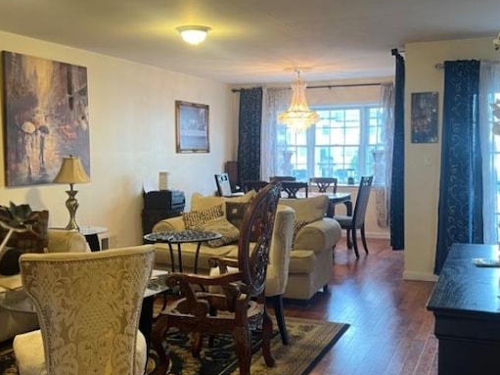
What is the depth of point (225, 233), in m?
5.668
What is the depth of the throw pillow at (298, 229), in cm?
534.4
